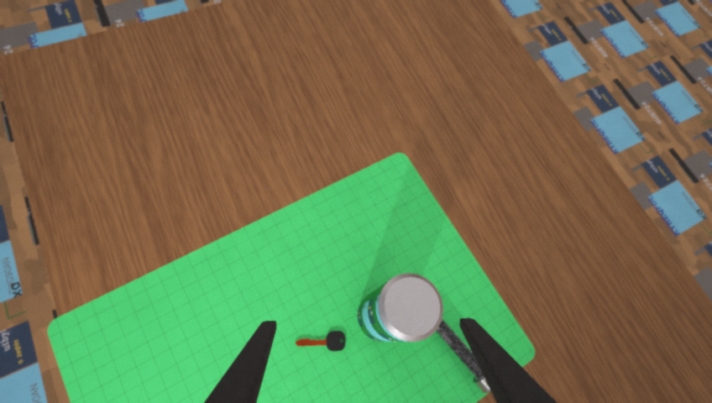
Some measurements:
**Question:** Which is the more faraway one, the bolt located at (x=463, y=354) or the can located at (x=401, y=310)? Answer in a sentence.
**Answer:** The bolt lies farther out.

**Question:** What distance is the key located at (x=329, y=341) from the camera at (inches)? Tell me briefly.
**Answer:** Approximately 15.8 inches.

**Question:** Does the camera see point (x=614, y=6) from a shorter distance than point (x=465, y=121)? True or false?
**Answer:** false

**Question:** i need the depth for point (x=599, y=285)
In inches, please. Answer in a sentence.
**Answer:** Its depth is about 18.4 inches.

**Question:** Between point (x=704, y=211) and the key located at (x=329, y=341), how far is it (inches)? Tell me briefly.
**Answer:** About 64.4 inches.

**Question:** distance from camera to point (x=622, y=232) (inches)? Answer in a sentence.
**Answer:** Its depth is about 19.6 inches.

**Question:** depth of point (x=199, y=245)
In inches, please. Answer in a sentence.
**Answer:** It's 16.6 inches away.

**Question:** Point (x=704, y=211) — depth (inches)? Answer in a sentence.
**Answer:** I'd say 54.1 inches.

